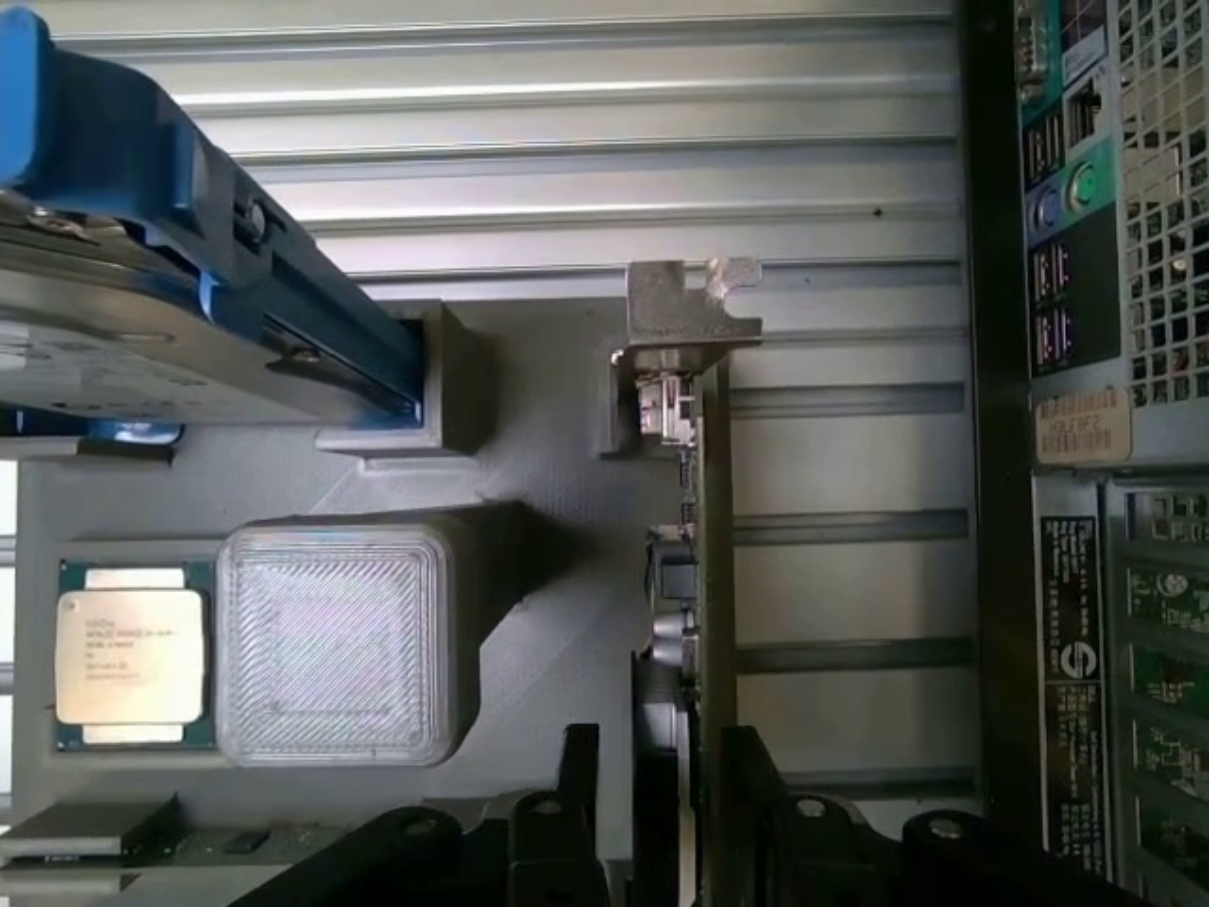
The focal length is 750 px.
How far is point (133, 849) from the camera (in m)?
0.200
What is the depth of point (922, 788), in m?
0.226
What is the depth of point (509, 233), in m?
0.237
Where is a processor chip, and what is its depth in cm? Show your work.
Pixel: (127, 643)
Edge pixels: (129, 590), (129, 724)
Size in the image = 724 - 590 = 134 px
Physical size: about 3.8 cm
Depth = focal length * physical size / size in the image = 750 * 3.8 / 134 = 21.3 cm
